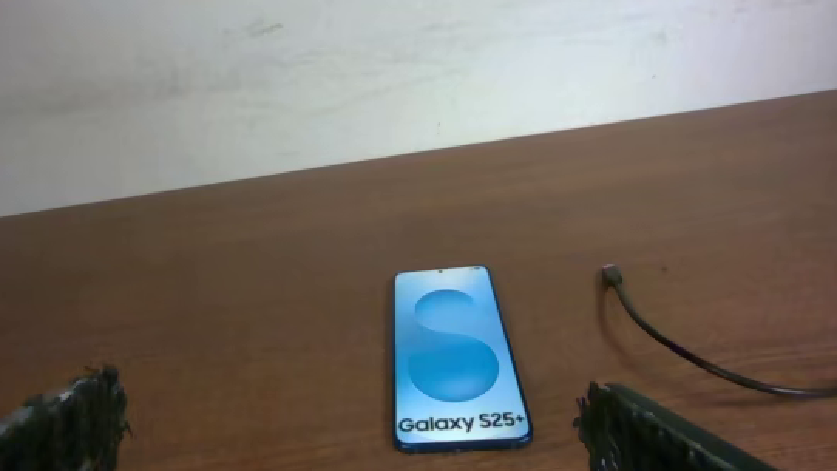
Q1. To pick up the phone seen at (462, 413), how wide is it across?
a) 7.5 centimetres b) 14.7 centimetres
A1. a

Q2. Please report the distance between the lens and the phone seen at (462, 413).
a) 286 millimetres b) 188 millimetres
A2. a

